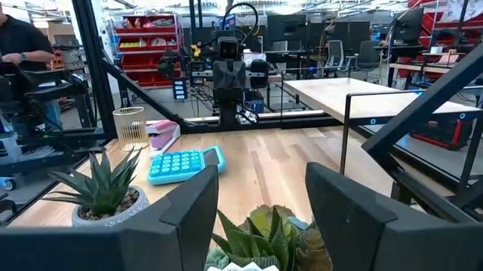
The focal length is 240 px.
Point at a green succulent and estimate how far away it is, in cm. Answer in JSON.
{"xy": [101, 189], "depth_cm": 28.9}
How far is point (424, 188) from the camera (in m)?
0.237
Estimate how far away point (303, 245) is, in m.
0.184
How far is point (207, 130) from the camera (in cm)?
75.7
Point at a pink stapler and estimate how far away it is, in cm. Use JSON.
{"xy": [164, 129], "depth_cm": 62.6}
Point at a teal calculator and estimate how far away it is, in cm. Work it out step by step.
Location: (176, 165)
Endpoints: (149, 170), (224, 160)
Size in pixels = √((224 − 149)² + (170 − 160)²) = 76 px
Physical size ≈ 14.8 cm
Depth = focal length × physical size ÷ size in pixels = 240 × 14.8 ÷ 76 = 46.7 cm
